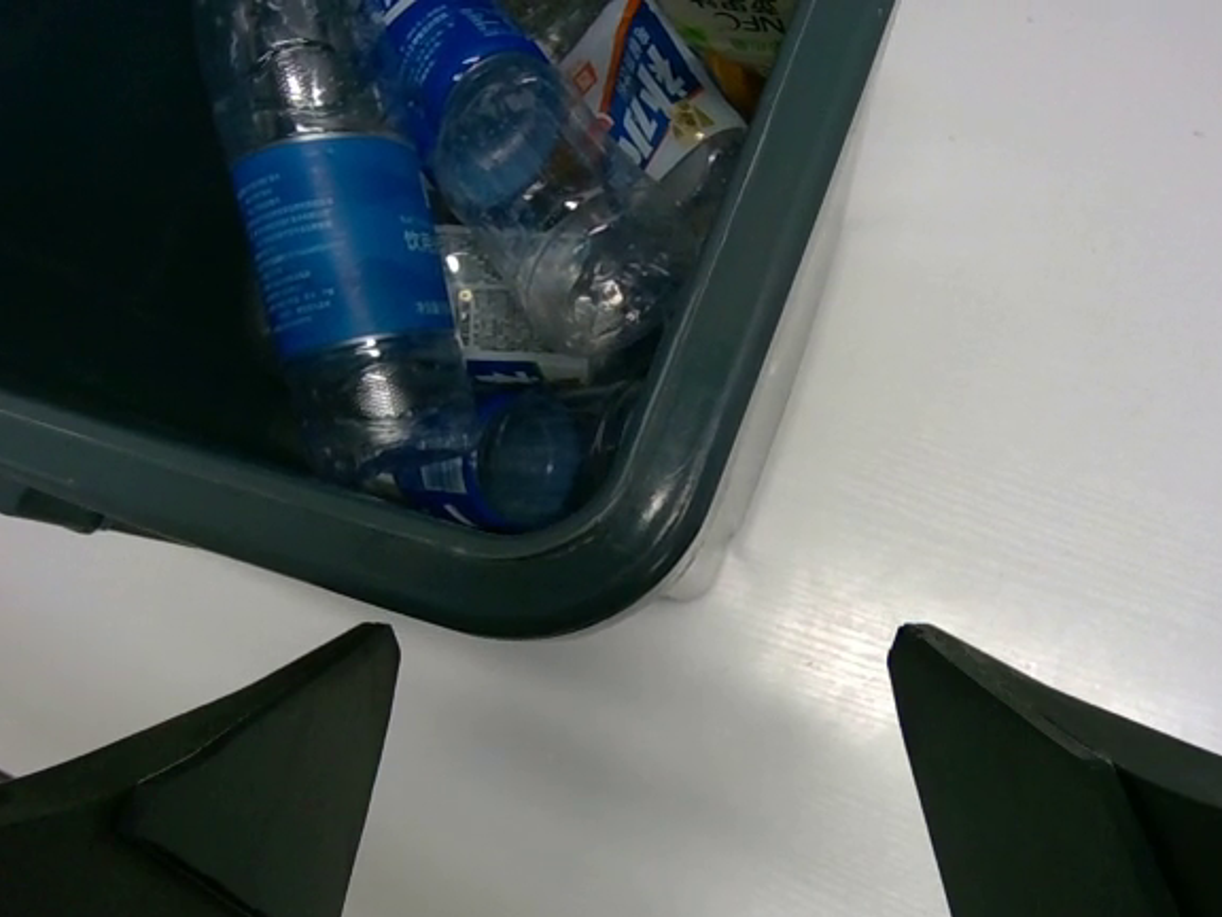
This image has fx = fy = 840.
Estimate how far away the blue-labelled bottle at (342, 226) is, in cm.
27.5
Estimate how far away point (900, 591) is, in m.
0.42
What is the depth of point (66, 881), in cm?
6.6
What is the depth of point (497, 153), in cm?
27.9
